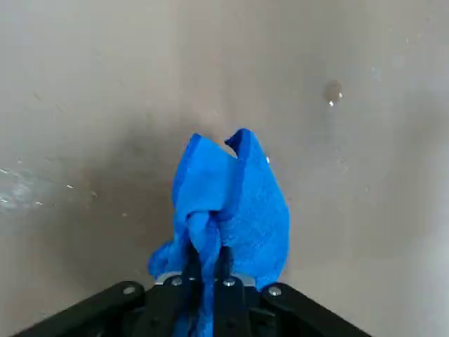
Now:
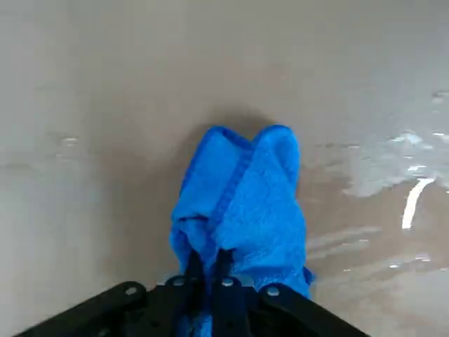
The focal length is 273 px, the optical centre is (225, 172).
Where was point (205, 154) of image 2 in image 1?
moved
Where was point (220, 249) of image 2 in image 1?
moved
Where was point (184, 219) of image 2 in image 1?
moved
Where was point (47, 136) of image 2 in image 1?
out of view
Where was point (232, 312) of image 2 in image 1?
on the gripper
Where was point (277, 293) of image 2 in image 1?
on the gripper
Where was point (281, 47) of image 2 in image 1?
out of view
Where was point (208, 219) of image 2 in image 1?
moved
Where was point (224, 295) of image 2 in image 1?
on the gripper
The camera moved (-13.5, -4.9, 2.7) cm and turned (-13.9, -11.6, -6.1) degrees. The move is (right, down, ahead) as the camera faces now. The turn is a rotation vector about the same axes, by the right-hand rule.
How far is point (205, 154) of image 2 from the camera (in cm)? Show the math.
Same point in image 1: it moved, so can't triangulate
Depth ~ 14.2 cm
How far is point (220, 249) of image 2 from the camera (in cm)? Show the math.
Same point in image 1: it moved, so can't triangulate
Depth ~ 13.3 cm
